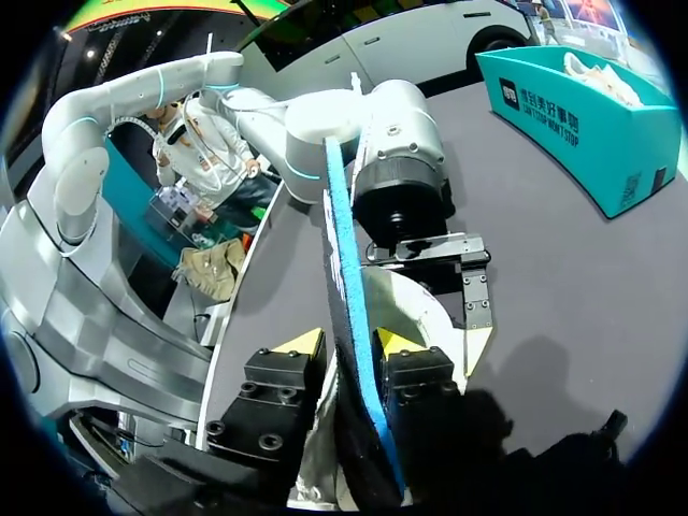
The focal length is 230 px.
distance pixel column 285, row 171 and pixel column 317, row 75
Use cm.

220.1 centimetres

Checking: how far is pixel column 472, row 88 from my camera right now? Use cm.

50.0 centimetres

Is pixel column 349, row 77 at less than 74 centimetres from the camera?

no

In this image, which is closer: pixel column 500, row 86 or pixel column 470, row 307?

pixel column 470, row 307

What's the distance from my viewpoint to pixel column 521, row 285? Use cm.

16.9 centimetres

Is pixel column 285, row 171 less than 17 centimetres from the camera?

no

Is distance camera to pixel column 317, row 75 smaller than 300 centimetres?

yes

